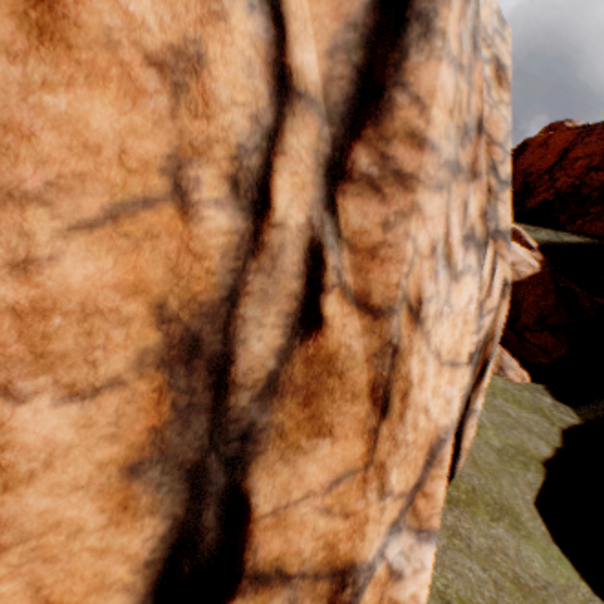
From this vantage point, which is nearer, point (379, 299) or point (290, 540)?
point (290, 540)

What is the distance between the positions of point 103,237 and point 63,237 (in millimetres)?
203

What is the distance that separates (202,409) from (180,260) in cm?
89

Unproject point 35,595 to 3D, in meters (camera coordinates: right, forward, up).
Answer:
(-1.40, 2.83, -1.56)

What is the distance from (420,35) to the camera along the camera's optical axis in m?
4.27

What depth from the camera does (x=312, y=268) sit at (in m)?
3.80

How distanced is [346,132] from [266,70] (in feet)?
2.51

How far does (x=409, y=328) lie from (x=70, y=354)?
2.65 m

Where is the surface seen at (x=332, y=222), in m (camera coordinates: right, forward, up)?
(0.18, 3.97, 0.51)

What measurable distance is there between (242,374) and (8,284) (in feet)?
4.84

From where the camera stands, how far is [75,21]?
2603 mm

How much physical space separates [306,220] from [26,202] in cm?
175

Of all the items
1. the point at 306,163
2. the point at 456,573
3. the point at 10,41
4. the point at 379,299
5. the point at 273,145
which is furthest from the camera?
the point at 456,573

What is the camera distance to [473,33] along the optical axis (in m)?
4.74

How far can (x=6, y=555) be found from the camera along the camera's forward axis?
106 inches

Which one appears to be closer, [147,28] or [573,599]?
[147,28]

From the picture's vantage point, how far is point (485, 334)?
6763 mm

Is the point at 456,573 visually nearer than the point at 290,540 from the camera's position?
No

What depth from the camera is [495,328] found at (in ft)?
23.1

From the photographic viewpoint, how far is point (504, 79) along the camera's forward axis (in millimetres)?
8177

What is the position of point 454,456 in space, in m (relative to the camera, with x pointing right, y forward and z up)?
(1.77, 7.21, -1.86)

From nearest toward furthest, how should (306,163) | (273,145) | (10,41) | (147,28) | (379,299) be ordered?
1. (10,41)
2. (147,28)
3. (273,145)
4. (306,163)
5. (379,299)

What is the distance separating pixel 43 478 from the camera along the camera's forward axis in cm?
277
